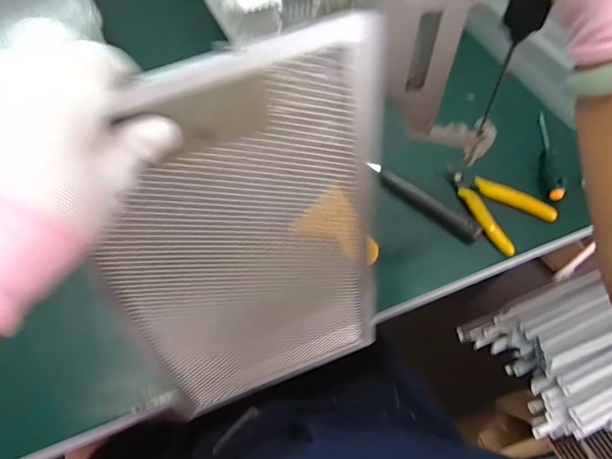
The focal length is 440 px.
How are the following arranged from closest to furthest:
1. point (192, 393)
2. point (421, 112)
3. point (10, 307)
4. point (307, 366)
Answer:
point (10, 307) → point (421, 112) → point (192, 393) → point (307, 366)

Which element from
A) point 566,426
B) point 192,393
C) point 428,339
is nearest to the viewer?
point 192,393

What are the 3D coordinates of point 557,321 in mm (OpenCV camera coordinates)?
(313, 116, 591)

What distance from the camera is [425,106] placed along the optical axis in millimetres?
366

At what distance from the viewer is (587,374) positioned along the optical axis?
0.549 meters

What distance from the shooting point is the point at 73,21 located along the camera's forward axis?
56.5 centimetres

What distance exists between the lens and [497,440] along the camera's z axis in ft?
2.529

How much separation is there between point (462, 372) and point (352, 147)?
710 mm

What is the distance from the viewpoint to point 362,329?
18.04 inches

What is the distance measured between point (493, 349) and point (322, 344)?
11.91 inches

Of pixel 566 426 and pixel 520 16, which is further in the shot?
pixel 566 426

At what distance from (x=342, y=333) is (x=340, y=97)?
10.36 inches

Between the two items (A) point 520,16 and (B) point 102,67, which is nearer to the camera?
(B) point 102,67

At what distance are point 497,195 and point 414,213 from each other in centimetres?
9.4

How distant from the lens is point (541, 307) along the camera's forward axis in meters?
0.603

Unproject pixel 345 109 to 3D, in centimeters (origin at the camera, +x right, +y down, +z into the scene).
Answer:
(2.3, -7.4, 27.6)

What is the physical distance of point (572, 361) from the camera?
0.558 m

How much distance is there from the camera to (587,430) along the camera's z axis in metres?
0.546

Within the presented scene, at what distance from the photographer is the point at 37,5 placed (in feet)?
1.959

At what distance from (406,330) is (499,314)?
0.268 m

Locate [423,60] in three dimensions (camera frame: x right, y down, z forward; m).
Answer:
(0.084, -0.124, 0.333)

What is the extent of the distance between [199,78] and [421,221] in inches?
14.74
